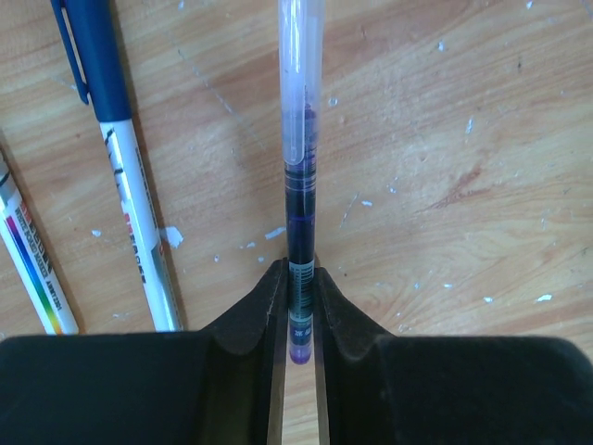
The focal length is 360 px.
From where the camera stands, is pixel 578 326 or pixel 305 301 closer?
pixel 305 301

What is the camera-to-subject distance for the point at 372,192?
5.47 inches

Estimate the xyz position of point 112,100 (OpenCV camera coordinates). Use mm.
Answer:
(-60, -40, 113)

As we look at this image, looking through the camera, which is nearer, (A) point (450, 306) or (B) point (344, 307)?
(B) point (344, 307)

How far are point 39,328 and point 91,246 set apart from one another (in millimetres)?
52

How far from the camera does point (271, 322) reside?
0.087 meters

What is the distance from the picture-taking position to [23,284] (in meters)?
0.150

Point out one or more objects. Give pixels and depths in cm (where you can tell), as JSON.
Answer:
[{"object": "clear-capped pen", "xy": [298, 139]}, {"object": "blue-capped pen", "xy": [125, 177], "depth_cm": 12.3}]

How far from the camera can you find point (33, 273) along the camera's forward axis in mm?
137

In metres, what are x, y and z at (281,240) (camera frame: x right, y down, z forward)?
(-0.008, 0.006, 0.146)

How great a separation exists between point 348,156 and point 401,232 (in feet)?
0.127

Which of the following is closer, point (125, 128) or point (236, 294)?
point (125, 128)

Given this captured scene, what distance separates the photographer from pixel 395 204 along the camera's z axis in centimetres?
14.1

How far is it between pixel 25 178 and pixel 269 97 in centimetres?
9.5

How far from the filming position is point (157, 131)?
0.127m

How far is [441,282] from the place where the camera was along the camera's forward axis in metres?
0.156

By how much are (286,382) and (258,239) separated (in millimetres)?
79

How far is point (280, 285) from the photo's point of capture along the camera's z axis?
116mm
